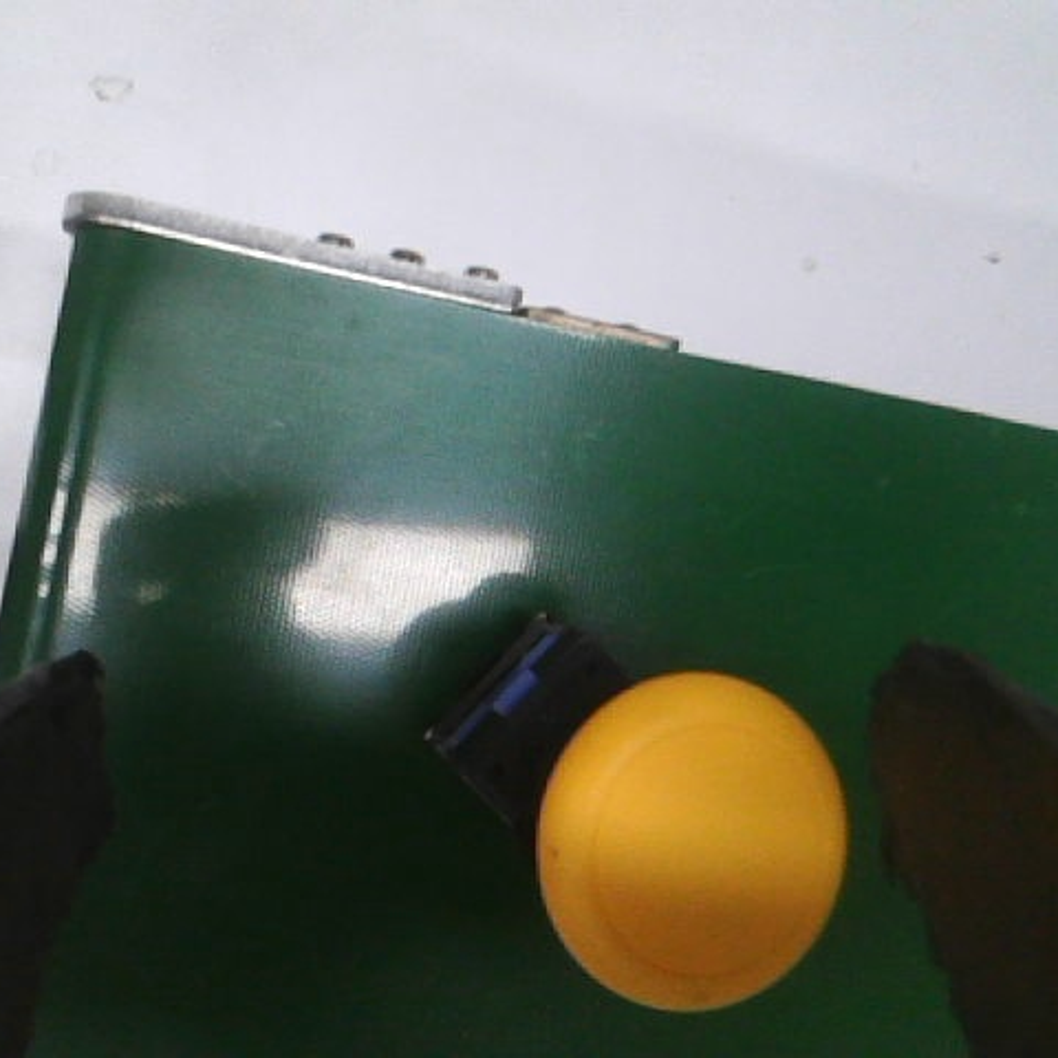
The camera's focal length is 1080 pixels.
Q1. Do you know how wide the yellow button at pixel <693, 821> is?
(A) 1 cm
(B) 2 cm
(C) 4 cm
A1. C

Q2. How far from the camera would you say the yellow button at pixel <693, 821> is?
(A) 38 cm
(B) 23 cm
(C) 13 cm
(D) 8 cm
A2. C

